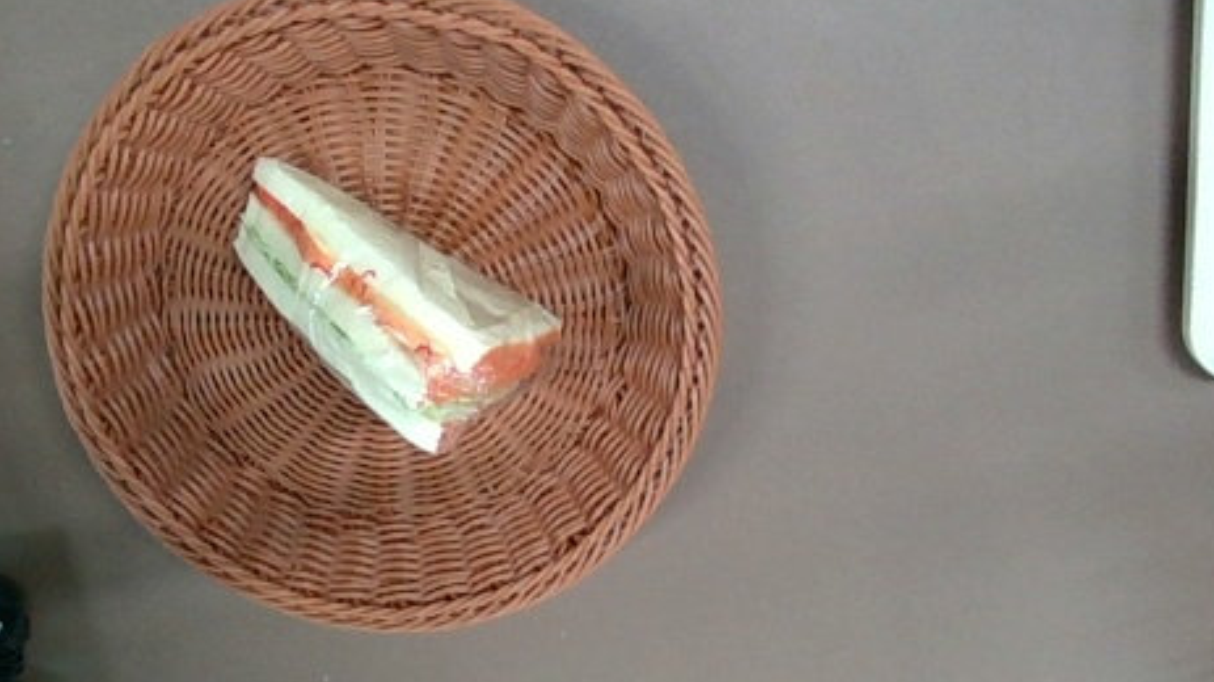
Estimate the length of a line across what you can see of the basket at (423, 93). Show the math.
Actual size ≈ 28.6 cm
Opposite edges: (45, 301), (719, 301)
Size in the image = 719 - 45 = 674 px
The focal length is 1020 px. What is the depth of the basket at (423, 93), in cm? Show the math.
Depth = focal length * actual size / size in the image = 1020 * 28.6 / 674 = 43.3 cm
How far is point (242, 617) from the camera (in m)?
0.543
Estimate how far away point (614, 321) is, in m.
0.479
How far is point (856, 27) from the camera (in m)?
0.448
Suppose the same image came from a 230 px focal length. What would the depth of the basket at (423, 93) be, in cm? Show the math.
Depth = focal length * actual size / size in the image = 230 * 28.6 / 674 = 9.8 cm
